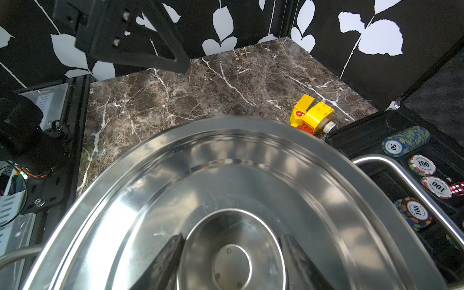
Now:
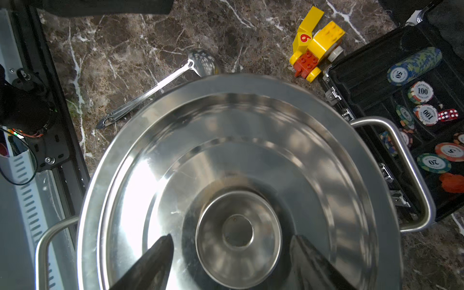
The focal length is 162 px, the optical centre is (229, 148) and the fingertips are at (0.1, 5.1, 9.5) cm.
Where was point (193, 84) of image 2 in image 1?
[198, 122]
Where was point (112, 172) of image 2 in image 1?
[103, 192]
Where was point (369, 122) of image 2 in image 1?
[370, 160]
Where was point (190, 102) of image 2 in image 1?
[193, 134]
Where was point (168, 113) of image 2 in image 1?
[173, 142]
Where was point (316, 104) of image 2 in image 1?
[312, 141]
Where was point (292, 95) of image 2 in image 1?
[289, 133]
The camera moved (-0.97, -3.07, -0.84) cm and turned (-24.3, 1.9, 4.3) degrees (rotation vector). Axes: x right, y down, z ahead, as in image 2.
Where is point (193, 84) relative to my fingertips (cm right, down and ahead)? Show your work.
Same point in image 1: (198, 122)
Lens distortion: small
Without the rotation = (198, 122) rotated by (24.3, -1.9, -4.3) degrees = (181, 44)
Parallax in y = 44 - 84 = -40 px
Pixels from centre = 44 - 148 = -104 px
Depth = (focal length * move down - pixels from centre * move ahead) / parallax = (162 * (-3.07) - (-104) * (-0.84)) / (-40) = (-497.34 - 87.36) / (-40) = -584.7 / (-40) = 14.6 cm
Right of the camera: about -3.2 cm
Down from the camera: about -5.4 cm
Offset = (right, down, depth) - fingertips = (-3.2, -5.4, 14.6) - (0.1, 5.1, 9.5) = (-3.3, -10.5, 5.1) cm
Would closing now pinch that exact spot? no
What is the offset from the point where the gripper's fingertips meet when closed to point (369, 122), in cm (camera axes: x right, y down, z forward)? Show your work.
Same point in image 1: (370, 160)
Lens distortion: small, but non-square pixels can throw off triangulation
Depth: about 14.9 cm
Right of the camera = (x - centre x) * depth / focal length = (369 - 229) * 14.9 / 162 = 12.9 cm
Down from the camera = (y - centre y) * depth / focal length = (122 - 148) * 14.9 / 162 = -2.4 cm
Offset = (right, down, depth) - fingertips = (12.9, -2.4, 14.9) - (0.1, 5.1, 9.5) = (12.8, -7.5, 5.4) cm
Would closing now pinch that exact spot? no
